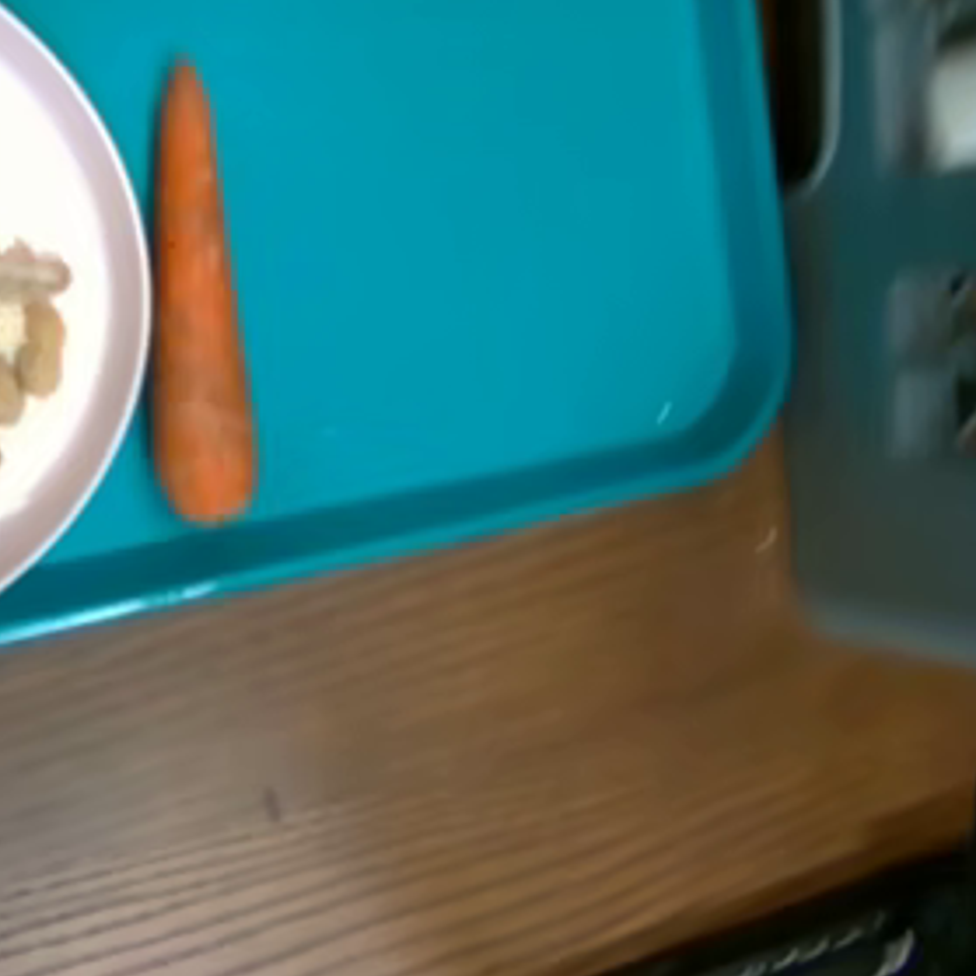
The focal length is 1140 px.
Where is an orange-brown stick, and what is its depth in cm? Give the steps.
Location: (204, 407)
Edge pixels: (171, 79), (211, 521)
Size in pixels = sqrt((211 - 171)^2 + (521 - 79)^2) = 444 px
True size ≈ 12.6 cm
Distance from the camera = focal length * true size / size in pixels = 1140 * 12.6 / 444 = 32.4 cm
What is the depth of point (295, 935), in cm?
35.4
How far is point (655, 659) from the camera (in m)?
0.408
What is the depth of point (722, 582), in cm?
42.0
